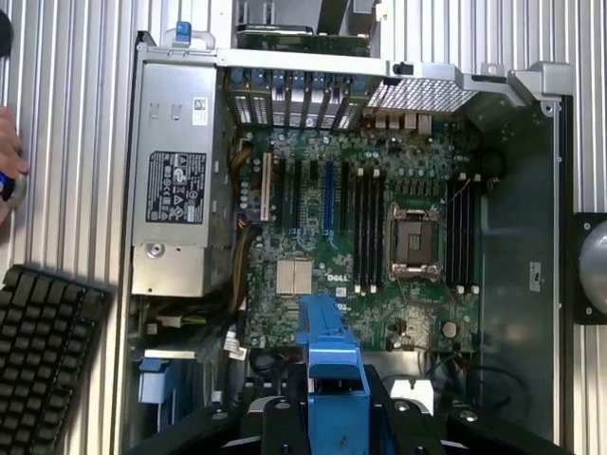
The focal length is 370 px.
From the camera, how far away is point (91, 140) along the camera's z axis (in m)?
0.492

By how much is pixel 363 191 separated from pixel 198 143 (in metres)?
0.234

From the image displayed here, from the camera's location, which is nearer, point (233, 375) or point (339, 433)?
point (339, 433)

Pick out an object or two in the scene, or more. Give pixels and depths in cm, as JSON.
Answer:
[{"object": "keyboard", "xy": [43, 355], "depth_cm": 44.7}]

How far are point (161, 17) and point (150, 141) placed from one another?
10.95 inches

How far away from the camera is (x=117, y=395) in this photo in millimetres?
316

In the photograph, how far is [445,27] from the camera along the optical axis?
1.738ft

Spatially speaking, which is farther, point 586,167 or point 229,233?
point 586,167

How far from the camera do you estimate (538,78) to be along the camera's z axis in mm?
360

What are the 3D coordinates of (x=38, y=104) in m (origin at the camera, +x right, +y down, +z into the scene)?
(-0.355, -0.171, 0.496)

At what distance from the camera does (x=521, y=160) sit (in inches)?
16.36

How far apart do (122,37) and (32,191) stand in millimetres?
239

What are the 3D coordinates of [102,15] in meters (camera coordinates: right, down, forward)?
(-0.271, -0.293, 0.500)

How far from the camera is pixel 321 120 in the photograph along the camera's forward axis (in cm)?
46.1

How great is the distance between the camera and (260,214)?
47.8 cm

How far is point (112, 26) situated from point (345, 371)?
564 mm

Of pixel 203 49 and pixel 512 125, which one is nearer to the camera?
pixel 203 49

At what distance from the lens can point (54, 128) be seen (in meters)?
0.492
